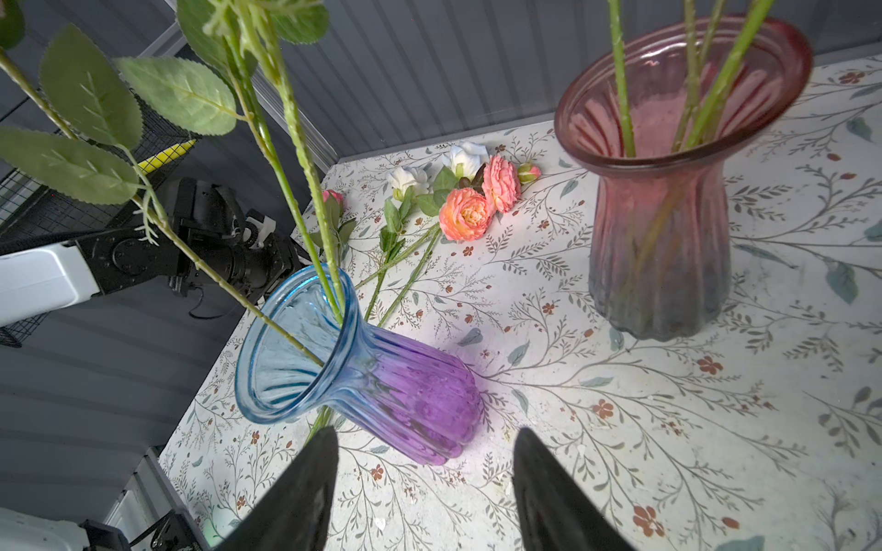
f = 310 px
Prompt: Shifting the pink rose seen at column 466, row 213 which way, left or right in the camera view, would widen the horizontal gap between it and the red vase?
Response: left

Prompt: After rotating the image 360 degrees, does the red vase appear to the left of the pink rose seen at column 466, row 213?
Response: no

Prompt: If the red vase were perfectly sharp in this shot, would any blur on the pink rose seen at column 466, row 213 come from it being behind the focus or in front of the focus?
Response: behind the focus

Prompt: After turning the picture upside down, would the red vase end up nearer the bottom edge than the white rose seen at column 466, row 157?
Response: no

